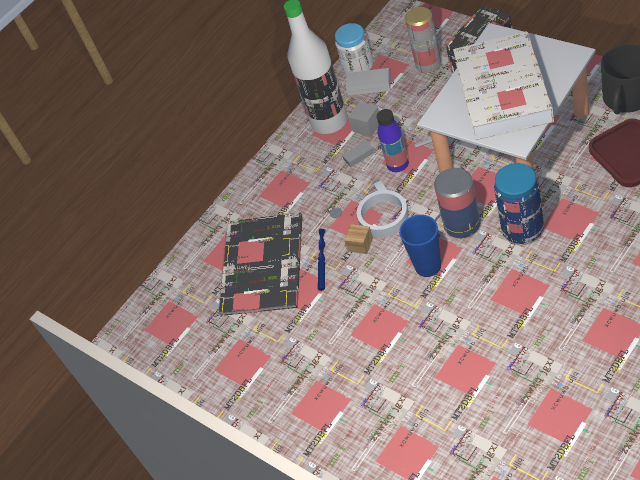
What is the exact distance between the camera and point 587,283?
188.1cm

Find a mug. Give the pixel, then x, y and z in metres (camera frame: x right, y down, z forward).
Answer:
(621, 68), at (0.564, -0.321, 2.116)

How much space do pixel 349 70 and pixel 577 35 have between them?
4.092 feet

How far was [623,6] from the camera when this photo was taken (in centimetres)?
332.9

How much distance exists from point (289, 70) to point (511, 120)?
1.67m

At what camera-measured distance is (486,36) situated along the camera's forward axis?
6.831 ft

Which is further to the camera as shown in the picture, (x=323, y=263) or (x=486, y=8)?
(x=486, y=8)

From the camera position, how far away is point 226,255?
2084mm

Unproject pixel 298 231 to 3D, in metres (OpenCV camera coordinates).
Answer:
(-0.040, -0.016, 2.079)

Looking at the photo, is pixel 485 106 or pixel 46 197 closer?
pixel 485 106

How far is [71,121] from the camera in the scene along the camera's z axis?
11.751 feet

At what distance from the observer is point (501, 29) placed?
2.08 meters

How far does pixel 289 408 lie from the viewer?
6.126 feet

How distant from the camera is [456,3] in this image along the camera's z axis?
3.50 metres

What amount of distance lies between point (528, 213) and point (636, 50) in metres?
0.42

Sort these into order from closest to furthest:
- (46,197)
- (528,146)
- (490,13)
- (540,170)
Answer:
(528,146), (540,170), (490,13), (46,197)

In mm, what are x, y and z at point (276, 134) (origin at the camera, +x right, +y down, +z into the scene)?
(-87, -211, 2259)

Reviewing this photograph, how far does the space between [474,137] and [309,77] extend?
1.162 ft
